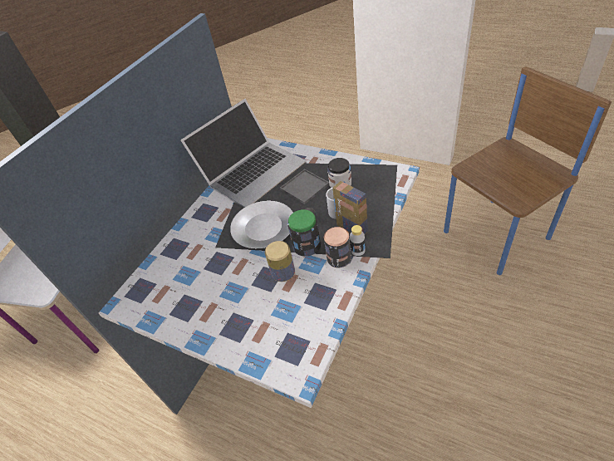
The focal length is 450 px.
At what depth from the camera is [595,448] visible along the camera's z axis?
171.9cm

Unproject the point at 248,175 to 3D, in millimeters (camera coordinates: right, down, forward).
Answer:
(-222, -207, 1680)

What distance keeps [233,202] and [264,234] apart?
219 mm

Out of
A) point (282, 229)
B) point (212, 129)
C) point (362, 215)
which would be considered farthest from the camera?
point (212, 129)

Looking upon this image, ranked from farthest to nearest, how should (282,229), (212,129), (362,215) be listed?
(212,129), (282,229), (362,215)

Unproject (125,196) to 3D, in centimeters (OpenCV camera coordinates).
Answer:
(-58.4, -11.0, 143.7)

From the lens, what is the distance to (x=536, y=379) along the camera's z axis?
6.314ft

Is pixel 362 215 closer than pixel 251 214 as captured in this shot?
Yes

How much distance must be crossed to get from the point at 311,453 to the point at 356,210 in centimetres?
111.4

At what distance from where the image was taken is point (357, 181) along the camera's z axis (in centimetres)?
160.0

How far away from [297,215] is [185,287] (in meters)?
0.409

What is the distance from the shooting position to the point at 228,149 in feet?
5.591

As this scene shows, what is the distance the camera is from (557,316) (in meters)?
2.110

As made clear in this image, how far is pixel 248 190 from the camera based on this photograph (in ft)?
5.326

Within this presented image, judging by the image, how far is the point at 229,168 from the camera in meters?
1.715

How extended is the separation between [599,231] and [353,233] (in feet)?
5.991

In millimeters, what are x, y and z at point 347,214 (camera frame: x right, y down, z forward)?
(126, -50, 1378)

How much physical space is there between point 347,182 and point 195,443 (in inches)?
51.63

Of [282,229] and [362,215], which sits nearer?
[362,215]

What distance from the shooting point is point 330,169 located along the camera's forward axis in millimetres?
1521

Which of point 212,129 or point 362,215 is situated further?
point 212,129

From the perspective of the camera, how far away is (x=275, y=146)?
1784 millimetres

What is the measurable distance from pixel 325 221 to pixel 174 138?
0.611 m
